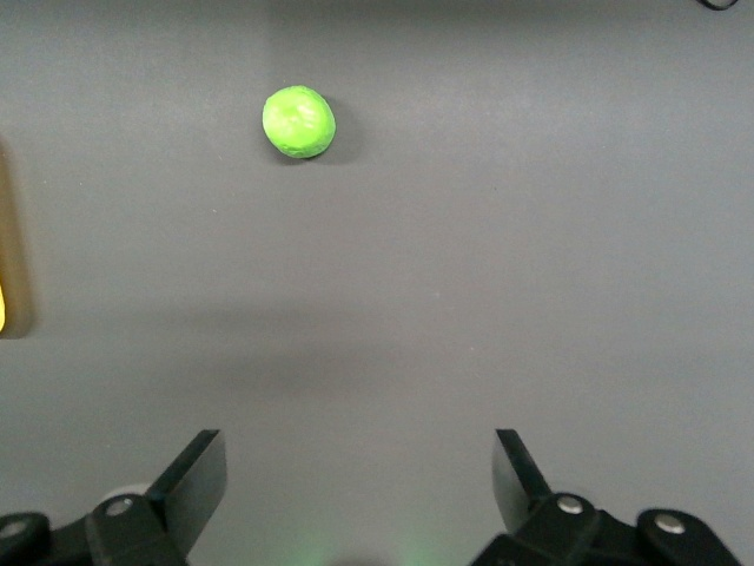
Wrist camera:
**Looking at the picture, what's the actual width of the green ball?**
around 7.1 centimeters

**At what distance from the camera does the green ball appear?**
around 46.3 centimeters

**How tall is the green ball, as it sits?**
around 6.5 centimeters

